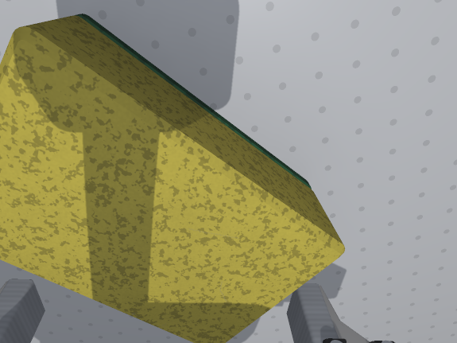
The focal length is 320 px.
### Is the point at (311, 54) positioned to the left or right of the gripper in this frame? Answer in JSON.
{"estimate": "right"}

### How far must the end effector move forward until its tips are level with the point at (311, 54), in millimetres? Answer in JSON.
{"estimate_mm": 30}

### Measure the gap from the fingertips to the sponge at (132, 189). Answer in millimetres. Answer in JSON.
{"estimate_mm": 56}

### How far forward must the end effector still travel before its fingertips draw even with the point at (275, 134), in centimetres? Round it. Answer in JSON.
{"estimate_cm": 3}

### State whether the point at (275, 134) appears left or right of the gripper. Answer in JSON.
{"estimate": "right"}

